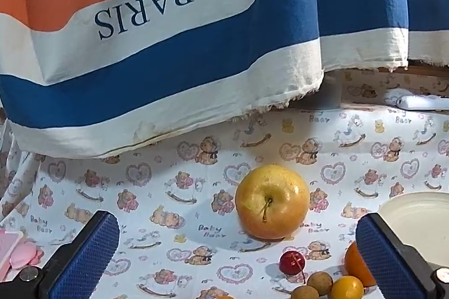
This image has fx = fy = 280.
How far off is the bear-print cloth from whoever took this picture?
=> about 30.0 centimeters
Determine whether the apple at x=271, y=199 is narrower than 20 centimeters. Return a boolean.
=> true
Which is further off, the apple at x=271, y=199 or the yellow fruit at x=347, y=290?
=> the apple
